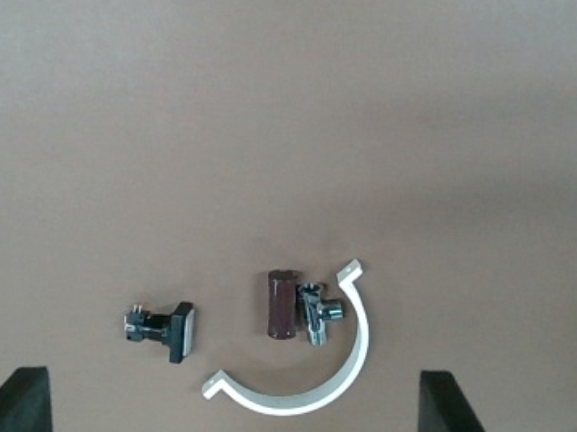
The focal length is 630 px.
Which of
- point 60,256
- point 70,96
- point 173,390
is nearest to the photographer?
point 70,96

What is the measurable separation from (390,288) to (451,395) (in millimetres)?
495

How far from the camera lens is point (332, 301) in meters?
0.62

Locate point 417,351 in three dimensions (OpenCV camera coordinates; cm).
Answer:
(13.0, 13.6, 64.9)

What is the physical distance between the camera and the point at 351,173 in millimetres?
597

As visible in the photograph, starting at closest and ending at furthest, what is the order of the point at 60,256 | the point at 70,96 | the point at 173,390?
the point at 70,96, the point at 60,256, the point at 173,390

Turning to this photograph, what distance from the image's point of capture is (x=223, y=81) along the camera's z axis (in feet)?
1.86

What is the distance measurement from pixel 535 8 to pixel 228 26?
0.28 m

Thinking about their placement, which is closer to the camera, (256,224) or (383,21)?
(383,21)

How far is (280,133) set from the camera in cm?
58.3

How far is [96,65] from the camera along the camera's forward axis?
55.5 centimetres

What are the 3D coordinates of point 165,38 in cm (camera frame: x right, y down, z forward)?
(-11.1, -16.1, 55.3)

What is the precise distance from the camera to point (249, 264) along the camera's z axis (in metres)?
0.61

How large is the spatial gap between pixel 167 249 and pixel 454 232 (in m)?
0.28

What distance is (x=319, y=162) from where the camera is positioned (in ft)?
1.94

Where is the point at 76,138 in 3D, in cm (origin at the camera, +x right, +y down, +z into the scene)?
(-19.6, -7.2, 57.0)

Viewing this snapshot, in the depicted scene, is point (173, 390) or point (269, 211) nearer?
point (269, 211)

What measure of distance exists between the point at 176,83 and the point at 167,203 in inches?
4.44

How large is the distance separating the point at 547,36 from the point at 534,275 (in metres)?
0.23

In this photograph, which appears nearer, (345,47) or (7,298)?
(345,47)

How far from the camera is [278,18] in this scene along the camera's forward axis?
55.6 cm

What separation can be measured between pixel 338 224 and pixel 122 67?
250 millimetres

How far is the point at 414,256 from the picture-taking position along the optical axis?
623mm
